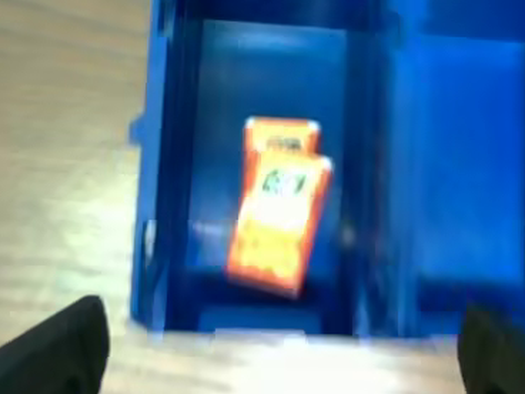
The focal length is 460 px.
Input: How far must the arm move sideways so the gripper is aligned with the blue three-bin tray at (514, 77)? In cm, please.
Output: 12.8 cm right
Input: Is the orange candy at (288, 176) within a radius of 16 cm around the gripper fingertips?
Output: yes
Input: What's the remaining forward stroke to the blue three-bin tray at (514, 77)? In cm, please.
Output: approximately 20.2 cm
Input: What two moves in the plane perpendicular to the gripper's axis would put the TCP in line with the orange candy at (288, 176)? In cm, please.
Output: 0.1 cm left / 2.7 cm down
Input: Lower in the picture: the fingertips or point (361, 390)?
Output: point (361, 390)
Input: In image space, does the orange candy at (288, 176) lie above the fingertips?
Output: yes
